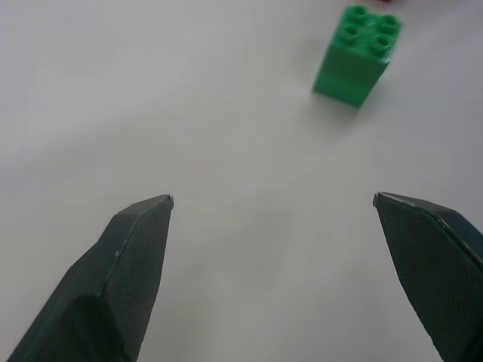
### How much is the width of the green cube?
3.0 cm

